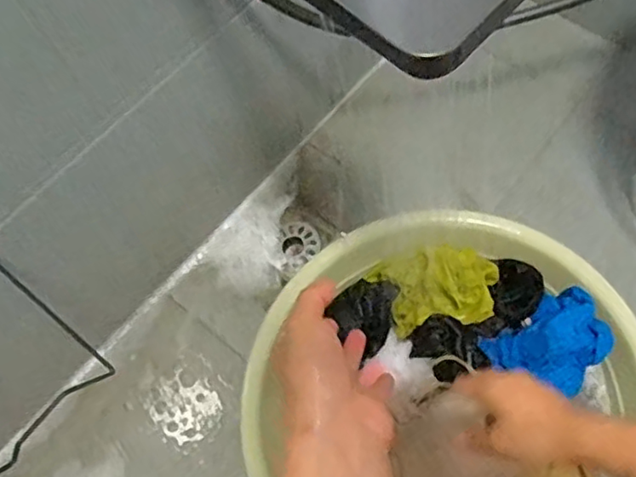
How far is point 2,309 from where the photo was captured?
2.002 feet

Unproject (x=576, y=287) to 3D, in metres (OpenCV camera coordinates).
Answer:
(0.270, 0.051, 0.631)

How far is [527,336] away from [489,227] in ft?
0.395

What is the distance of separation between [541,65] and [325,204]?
1.252ft

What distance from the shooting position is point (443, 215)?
65.6 cm

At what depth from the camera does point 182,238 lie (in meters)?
0.782

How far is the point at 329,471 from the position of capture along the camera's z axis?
0.280m

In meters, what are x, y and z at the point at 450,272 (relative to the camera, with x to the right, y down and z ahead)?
(0.141, 0.036, 0.648)

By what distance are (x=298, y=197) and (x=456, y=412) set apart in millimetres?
429

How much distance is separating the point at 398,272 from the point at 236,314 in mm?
243

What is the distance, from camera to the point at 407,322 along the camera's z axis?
0.681 meters

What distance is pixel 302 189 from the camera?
875 mm

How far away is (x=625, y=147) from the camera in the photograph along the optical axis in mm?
838

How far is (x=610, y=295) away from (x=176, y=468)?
0.521m

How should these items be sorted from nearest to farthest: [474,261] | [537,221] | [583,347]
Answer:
[583,347]
[474,261]
[537,221]

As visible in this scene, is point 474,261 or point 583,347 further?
point 474,261

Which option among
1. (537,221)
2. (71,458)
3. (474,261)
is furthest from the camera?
(537,221)

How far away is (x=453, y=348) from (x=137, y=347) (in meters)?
0.394

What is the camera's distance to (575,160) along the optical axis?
850mm

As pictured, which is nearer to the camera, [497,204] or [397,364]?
[397,364]

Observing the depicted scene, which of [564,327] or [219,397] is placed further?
[219,397]

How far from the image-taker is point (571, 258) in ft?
2.063

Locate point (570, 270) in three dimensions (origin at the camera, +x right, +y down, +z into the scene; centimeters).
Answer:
(26.2, 3.3, 62.8)
